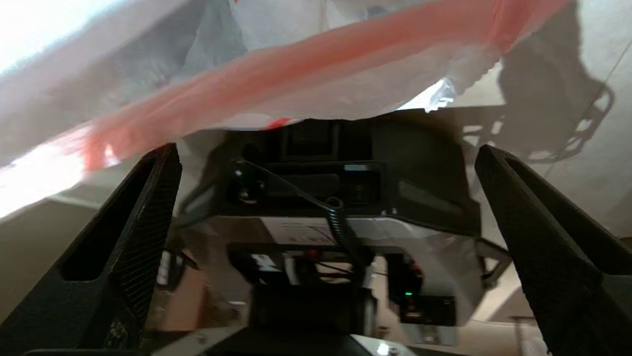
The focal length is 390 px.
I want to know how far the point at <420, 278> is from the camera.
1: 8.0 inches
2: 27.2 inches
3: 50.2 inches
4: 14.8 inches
2: 27.2 inches
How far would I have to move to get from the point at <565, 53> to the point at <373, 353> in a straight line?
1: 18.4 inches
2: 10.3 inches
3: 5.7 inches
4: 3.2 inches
1: 18.4 inches
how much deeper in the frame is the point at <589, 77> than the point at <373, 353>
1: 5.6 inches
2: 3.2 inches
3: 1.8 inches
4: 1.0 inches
1: 5.6 inches
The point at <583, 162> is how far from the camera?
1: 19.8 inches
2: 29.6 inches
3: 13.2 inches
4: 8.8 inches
2: 29.6 inches
